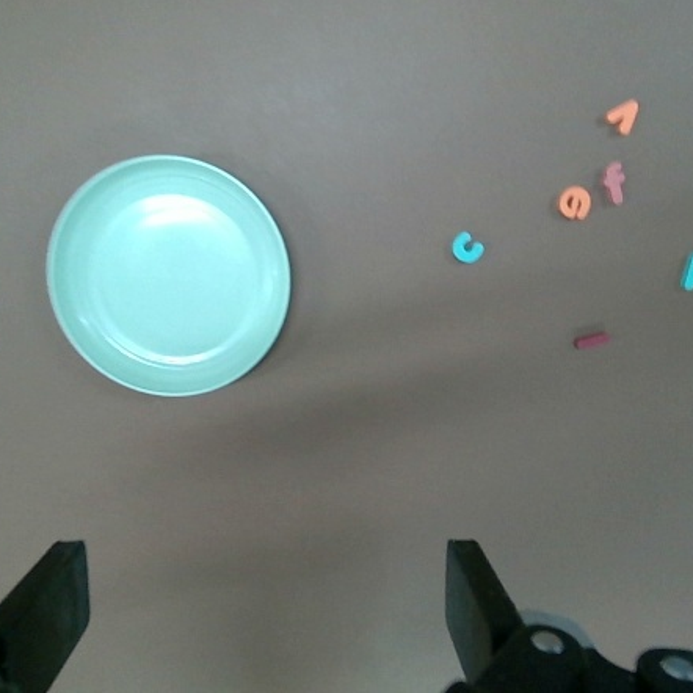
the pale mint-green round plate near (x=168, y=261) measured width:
20 centimeters
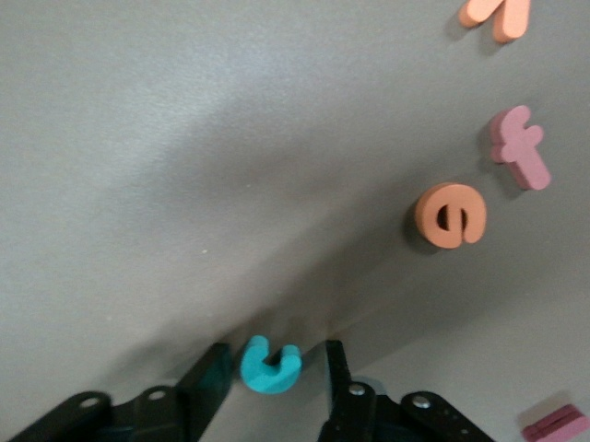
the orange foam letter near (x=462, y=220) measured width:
3 centimeters
